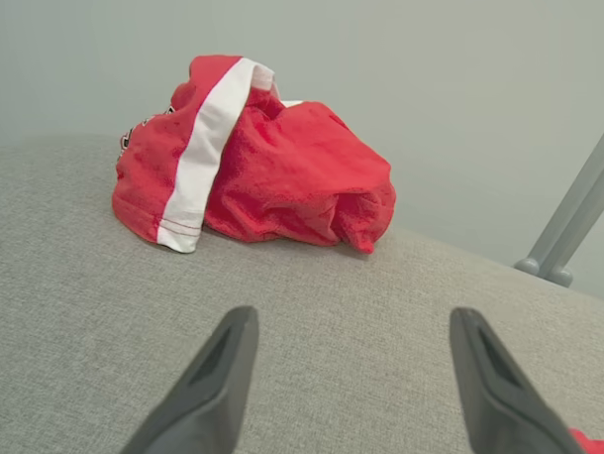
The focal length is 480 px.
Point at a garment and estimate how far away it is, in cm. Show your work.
Location: (248, 165)
Edge pixels: (122, 153), (377, 154)
Span in the image = √((377 − 122)² + (154 − 153)²) = 255 px
Physical span ≈ 17.9 cm
Depth = focal length × physical span / span in the image = 480 × 17.9 / 255 = 33.7 cm
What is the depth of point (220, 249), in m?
0.328
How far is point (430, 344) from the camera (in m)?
0.310
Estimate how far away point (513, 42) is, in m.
0.620
